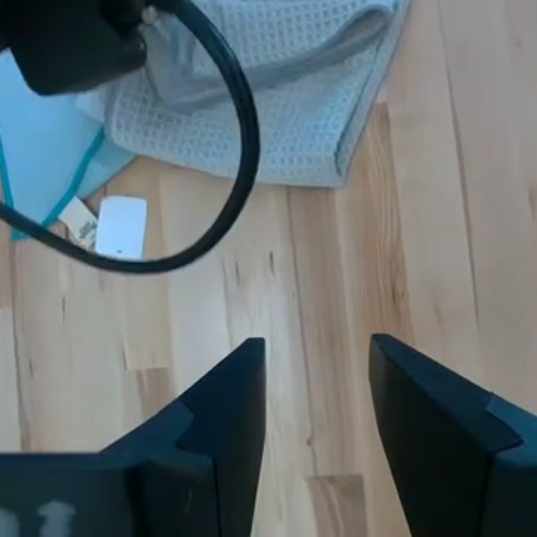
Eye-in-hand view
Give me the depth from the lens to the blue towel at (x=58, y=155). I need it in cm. Its depth is about 38.2 centimetres.
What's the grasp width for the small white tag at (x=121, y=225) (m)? The small white tag at (x=121, y=225): about 0.038 metres.
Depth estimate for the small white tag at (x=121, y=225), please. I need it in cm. Looks like 37.2 centimetres.
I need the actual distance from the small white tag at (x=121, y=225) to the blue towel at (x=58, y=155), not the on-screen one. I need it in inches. ~3.1 inches
